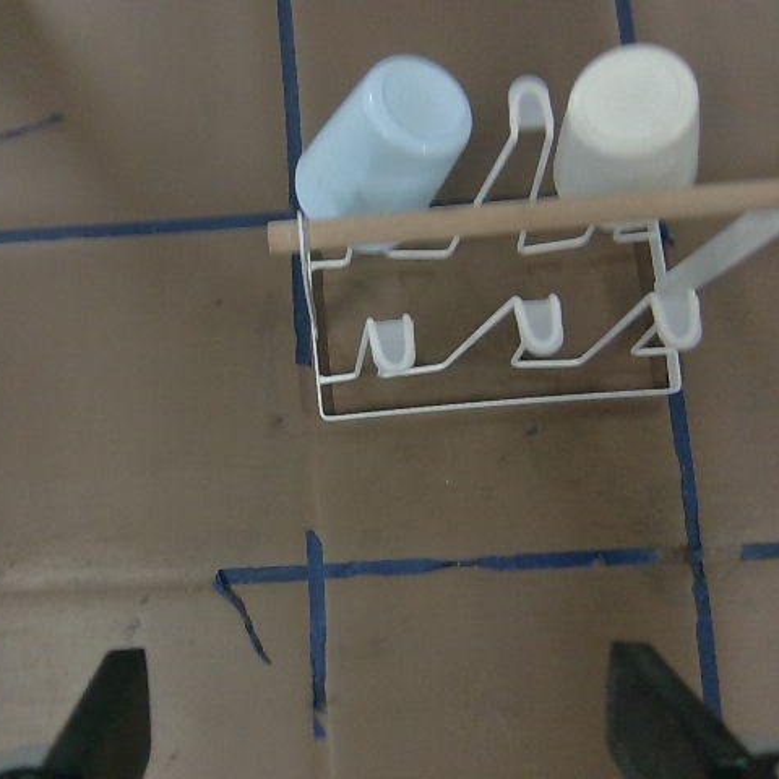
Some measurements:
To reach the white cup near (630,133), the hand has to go right.
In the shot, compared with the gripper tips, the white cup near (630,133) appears higher.
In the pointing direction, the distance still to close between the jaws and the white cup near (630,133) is 0.215 metres.
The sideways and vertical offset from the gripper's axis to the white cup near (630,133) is 0.135 metres right and 0.156 metres up.
